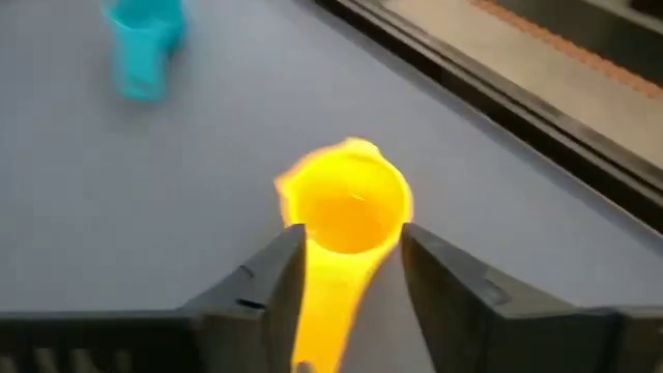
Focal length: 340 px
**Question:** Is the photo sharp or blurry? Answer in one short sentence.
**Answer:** The photo is blurry.

**Question:** Tell me the distance between the camera and point (556, 306). (Unit: cm) Digits only.
**Answer:** 5.9

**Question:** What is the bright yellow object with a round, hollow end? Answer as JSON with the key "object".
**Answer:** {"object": "measuring scoop"}

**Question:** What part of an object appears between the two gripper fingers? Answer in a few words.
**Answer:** the handle of a scoop

